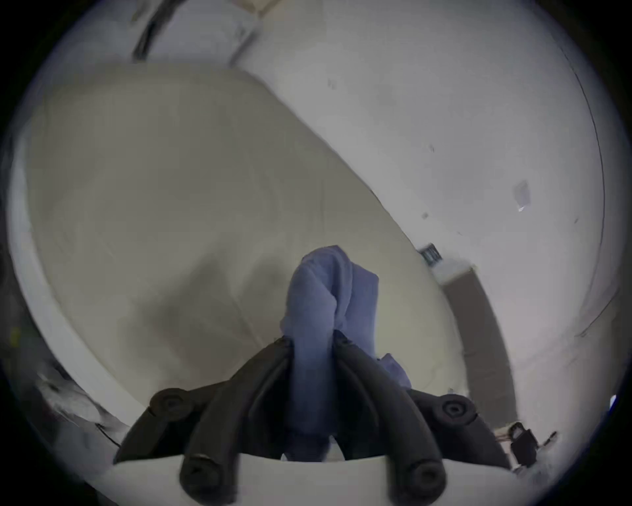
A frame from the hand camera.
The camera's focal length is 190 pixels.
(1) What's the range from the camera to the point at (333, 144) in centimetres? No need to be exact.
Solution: Roughly 97 cm.
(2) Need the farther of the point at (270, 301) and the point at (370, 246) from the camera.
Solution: The more distant is the point at (370, 246).
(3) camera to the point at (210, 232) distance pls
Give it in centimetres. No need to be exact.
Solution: Roughly 22 cm from the viewpoint.
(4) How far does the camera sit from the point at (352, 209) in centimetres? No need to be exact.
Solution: 62 cm, roughly.
